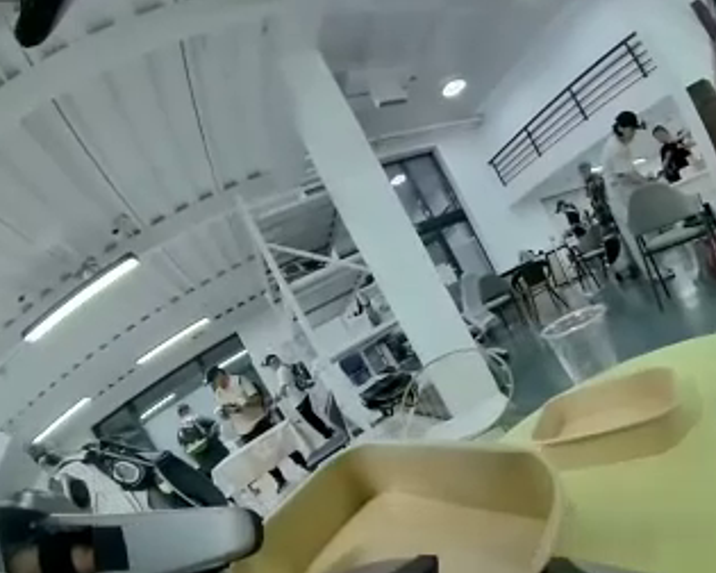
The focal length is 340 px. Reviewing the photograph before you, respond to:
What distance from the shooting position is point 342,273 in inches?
89.06

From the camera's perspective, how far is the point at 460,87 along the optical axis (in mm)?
7013

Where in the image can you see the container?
(430,512)

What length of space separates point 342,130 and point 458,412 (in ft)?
5.424

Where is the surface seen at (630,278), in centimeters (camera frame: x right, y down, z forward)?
(295.4, -27.2, 310.1)

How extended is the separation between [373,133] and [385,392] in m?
6.763

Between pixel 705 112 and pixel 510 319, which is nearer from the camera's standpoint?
pixel 705 112

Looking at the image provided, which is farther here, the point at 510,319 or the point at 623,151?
the point at 510,319

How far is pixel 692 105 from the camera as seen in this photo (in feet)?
4.916

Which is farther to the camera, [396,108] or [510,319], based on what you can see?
[396,108]

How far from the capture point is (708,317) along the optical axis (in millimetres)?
1231

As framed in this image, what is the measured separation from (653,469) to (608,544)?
93mm

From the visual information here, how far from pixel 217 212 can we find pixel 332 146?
1.794 m

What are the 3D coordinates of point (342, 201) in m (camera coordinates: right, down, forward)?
(-0.090, -0.445, 1.929)

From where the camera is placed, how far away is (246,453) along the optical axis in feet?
9.462

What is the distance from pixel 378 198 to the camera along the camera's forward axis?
6.182 ft

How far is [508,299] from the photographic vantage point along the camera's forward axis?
3731 mm

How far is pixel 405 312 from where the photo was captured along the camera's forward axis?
70.78 inches
